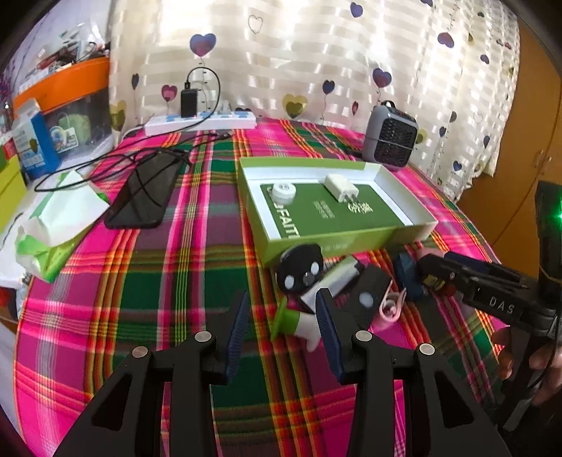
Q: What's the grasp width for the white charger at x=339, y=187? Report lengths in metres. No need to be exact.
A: Maybe 0.05 metres.
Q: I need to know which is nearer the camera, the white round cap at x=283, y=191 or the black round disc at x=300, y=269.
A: I'd say the black round disc.
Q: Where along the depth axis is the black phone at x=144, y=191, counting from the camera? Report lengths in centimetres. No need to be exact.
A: It's 22 centimetres away.
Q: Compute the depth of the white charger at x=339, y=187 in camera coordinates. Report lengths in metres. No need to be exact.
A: Roughly 0.27 metres from the viewpoint.
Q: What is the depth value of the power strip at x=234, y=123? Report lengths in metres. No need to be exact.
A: I'd say 0.42 metres.
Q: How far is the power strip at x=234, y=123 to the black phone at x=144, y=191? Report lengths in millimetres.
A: Roughly 283 millimetres.
